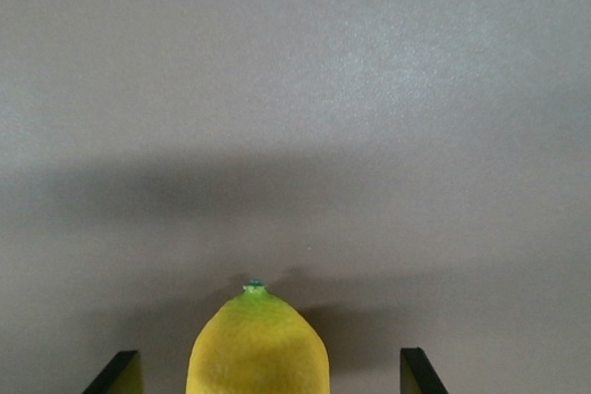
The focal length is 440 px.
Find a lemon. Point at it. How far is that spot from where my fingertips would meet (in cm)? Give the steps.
Where the fingertips would meet: pixel (272, 356), depth ≈ 16.4 cm
Lemon: pixel (256, 393), depth ≈ 15.2 cm
Ahead = object depth - fingertip depth = 15.2 - 16.4 = -1.2 cm
Right of the fingertips ≈ -0.5 cm
Down from the fingertips ≈ 0.9 cm
Straight-line distance = sqrt(ahead^2 + right^2 + down^2) = sqrt((-1.2)^2 + (-0.5)^2 + 0.9^2) = 1.6 cm
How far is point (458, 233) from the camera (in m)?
0.200
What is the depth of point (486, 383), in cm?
21.3
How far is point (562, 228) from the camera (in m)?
0.200
